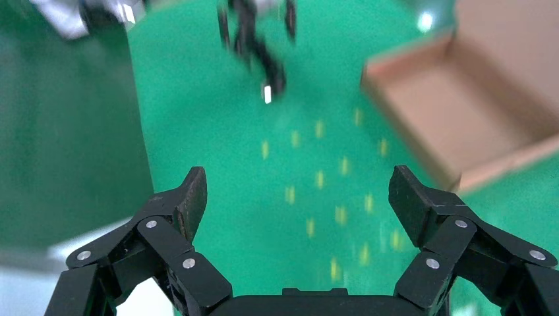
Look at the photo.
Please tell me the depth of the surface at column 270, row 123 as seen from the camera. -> 48.5 centimeters
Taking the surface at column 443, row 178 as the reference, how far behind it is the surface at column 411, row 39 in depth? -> 18.5 centimeters
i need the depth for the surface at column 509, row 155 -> 43.7 centimeters
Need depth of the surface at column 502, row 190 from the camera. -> 40.9 centimeters
